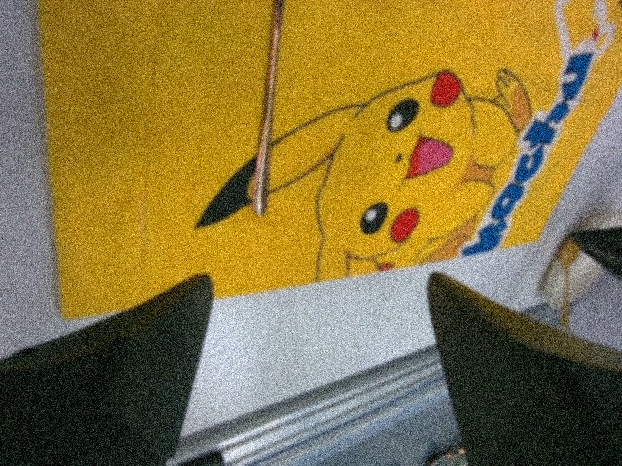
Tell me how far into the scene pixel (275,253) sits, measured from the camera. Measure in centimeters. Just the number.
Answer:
27.9
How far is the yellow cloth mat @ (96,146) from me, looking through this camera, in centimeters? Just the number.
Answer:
18.1
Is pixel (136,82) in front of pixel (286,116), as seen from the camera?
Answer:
Yes
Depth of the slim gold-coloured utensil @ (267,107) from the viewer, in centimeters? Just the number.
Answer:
21.7
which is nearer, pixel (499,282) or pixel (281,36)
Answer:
pixel (281,36)
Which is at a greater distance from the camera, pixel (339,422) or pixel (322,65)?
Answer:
pixel (339,422)
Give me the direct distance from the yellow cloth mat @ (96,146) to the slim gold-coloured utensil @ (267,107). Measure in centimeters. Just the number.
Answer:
9.1
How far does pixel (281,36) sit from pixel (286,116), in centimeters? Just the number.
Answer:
4.3
